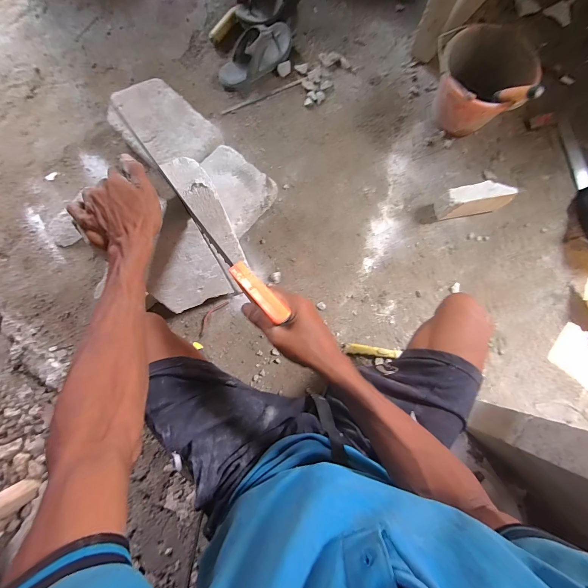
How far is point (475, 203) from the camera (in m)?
0.771
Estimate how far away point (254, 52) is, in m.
0.855
